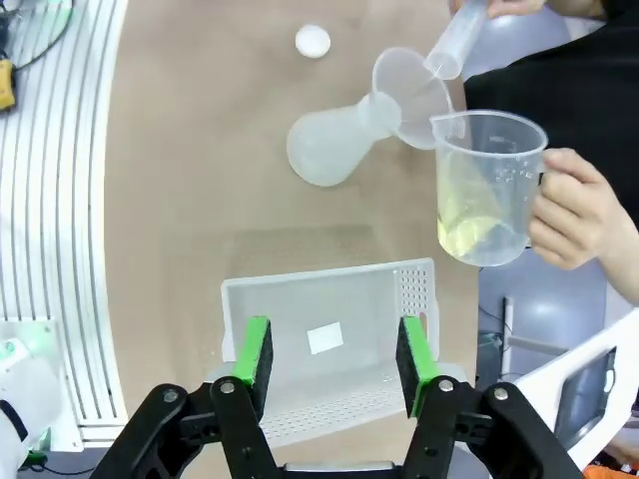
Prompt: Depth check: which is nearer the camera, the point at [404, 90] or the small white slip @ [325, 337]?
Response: The point at [404, 90]

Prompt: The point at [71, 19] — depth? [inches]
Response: ~18.0 inches

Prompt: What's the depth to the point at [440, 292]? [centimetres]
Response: ~58.8 centimetres

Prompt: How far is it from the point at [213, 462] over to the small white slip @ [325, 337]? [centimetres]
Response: ~24.9 centimetres

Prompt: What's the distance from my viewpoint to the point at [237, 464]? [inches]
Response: ~2.9 inches

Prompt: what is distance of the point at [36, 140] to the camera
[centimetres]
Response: ~45.3 centimetres

